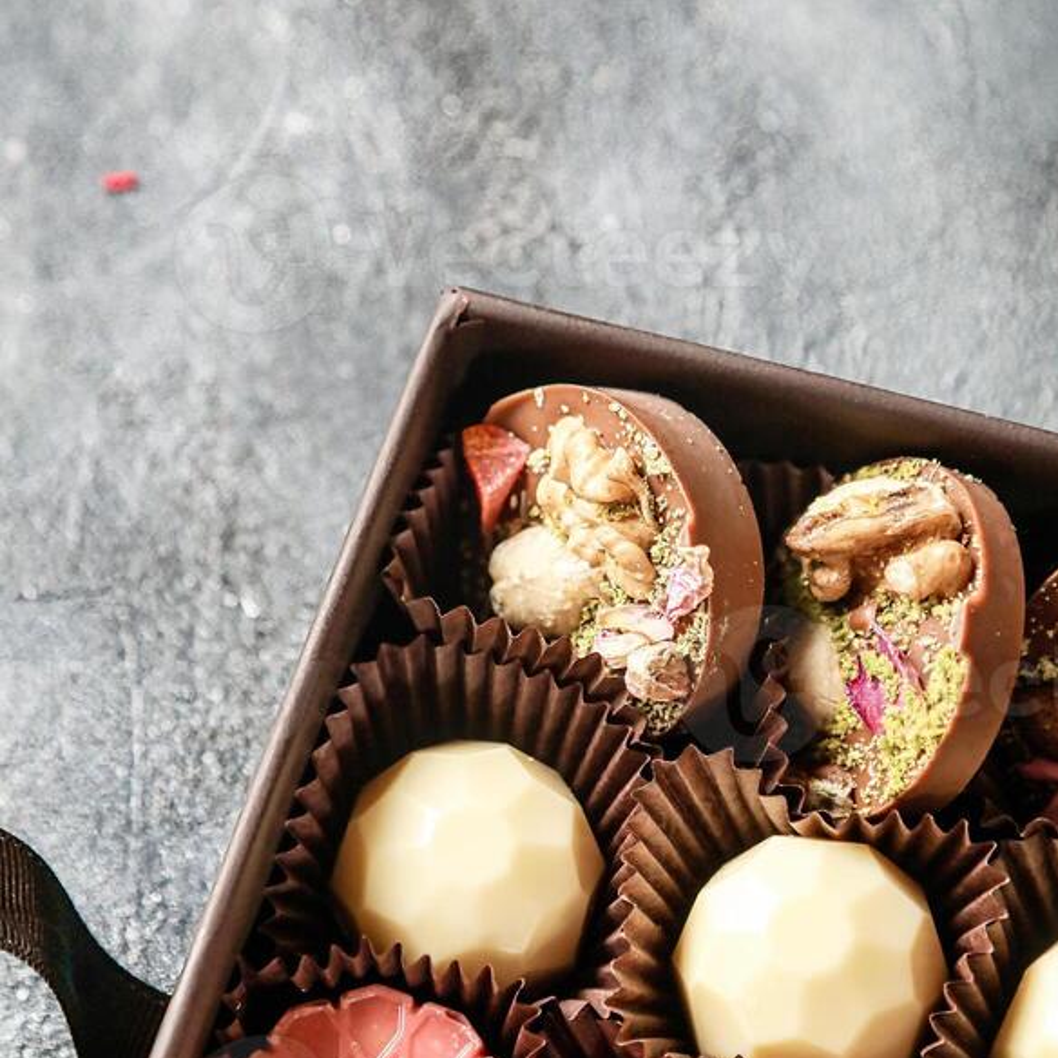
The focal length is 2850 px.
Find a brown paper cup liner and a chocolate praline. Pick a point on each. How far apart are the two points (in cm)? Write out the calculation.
Brown paper cup liner: at (712, 836), depth ≈ 31.3 cm
Chocolate praline: at (901, 633), depth ≈ 31.3 cm
Offset in the image plane ≈ 3.0 cm
Depth offset = 31.3 − 31.3 = 0.0 cm
Total distance = √(offset in the image plane² + depth offset²) = √(3.0² + 0.0²) = 3.0 cm
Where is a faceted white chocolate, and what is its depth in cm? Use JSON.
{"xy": [812, 968], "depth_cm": 29.8}
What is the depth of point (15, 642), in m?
0.380
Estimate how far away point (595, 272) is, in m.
0.407
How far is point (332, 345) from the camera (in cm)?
40.2
